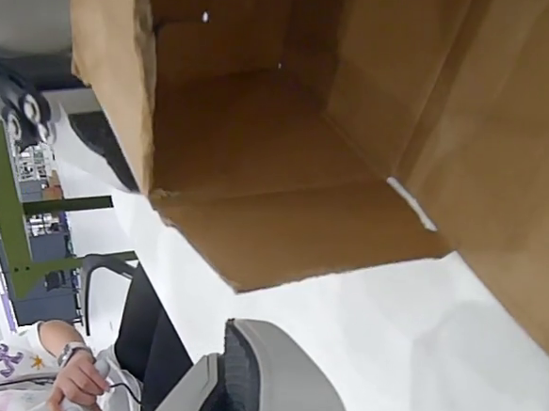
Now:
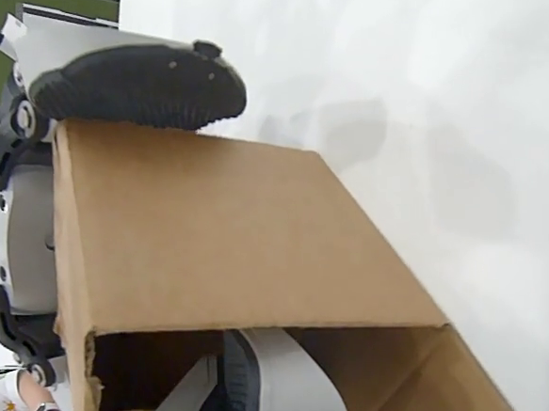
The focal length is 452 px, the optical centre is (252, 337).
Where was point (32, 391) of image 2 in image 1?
[56, 336]
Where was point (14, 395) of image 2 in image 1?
[39, 349]
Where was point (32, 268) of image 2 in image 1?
[26, 17]
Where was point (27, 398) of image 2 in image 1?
[52, 346]
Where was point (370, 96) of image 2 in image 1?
out of view
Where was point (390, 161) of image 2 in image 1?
out of view
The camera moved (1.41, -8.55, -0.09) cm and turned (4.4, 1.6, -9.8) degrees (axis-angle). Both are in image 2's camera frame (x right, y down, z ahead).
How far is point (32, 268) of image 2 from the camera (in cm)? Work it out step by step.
In image 1: (26, 17)
Lens distortion: too large to triangulate
Depth ~ 15.6 cm
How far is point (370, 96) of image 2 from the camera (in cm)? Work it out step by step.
In image 1: out of view, so can't triangulate
Depth ~ 13.0 cm
